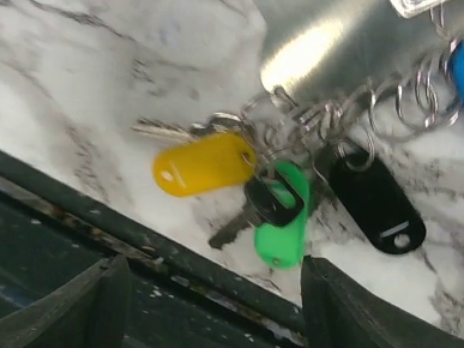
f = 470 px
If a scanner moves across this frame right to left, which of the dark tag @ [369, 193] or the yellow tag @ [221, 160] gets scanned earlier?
the dark tag
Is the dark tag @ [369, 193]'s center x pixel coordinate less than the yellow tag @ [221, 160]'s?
no
